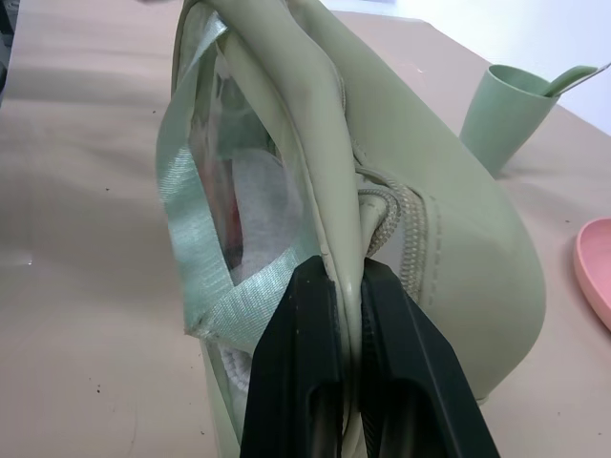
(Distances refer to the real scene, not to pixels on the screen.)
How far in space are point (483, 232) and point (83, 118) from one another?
1.224ft

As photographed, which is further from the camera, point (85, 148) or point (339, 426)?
point (85, 148)

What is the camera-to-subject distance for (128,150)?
330mm

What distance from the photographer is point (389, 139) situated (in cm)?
11.6

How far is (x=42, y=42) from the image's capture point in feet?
1.46

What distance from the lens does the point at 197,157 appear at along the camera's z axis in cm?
19.1

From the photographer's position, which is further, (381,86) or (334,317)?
(381,86)

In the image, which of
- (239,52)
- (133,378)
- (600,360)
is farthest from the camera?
(600,360)

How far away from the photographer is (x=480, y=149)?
0.38 metres

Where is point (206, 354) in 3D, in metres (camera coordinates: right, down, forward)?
(-0.053, 0.071, 0.210)

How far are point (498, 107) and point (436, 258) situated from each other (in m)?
0.33

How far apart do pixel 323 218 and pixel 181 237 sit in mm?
99

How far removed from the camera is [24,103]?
350 mm

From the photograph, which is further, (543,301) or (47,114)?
(47,114)

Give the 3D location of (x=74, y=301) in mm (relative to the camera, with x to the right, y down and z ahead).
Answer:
(-133, 43, 220)

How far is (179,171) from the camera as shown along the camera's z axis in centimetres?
18.3

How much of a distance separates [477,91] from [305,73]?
0.33 m

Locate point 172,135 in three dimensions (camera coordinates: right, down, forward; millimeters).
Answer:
(-65, -47, 189)

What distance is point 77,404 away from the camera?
18.2cm

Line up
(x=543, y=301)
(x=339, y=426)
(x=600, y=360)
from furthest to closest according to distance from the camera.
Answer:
(x=600, y=360)
(x=543, y=301)
(x=339, y=426)

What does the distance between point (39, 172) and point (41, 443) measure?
207mm

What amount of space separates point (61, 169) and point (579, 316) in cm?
41.8

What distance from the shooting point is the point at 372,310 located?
0.07m
